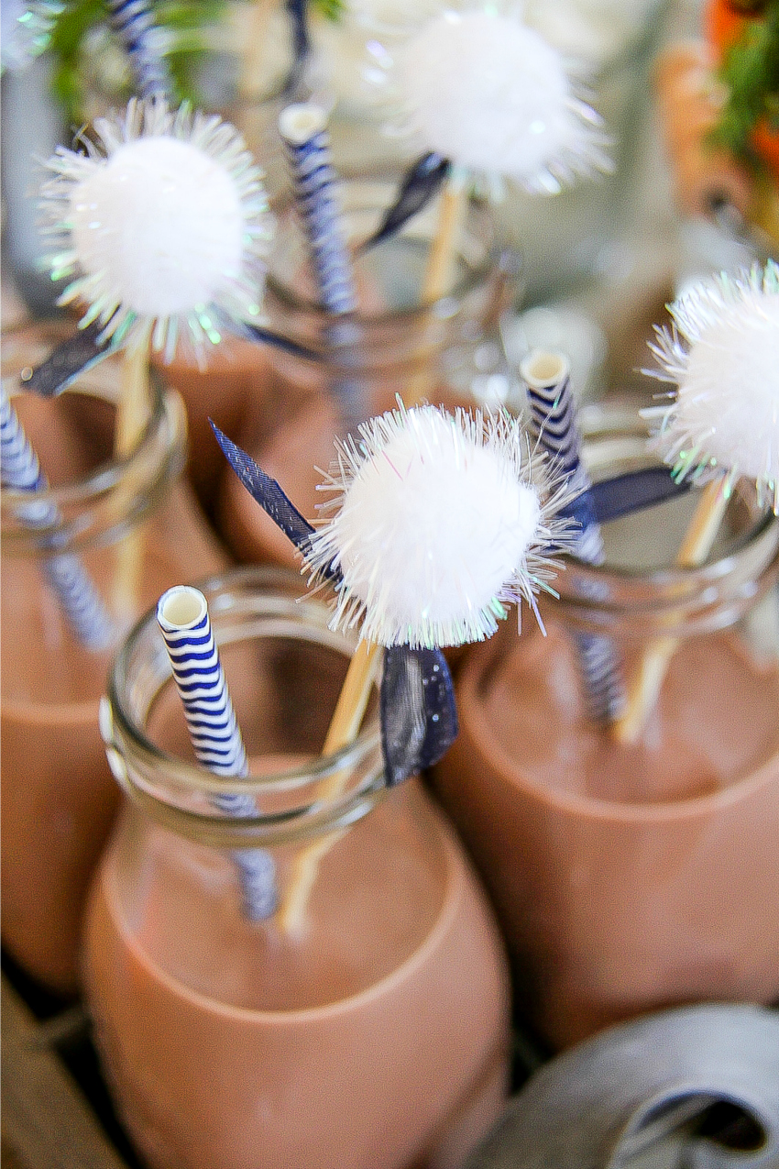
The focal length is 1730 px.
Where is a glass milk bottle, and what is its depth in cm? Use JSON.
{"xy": [367, 347], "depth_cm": 38.7}
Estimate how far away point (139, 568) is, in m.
0.387
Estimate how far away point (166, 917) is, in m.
0.341
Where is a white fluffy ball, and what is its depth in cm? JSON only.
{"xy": [159, 226], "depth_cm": 31.3}
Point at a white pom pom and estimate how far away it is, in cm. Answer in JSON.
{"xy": [433, 528], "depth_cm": 26.3}
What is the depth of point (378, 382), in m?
0.393
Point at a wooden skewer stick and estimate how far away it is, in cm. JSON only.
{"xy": [333, 785], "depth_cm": 31.3}
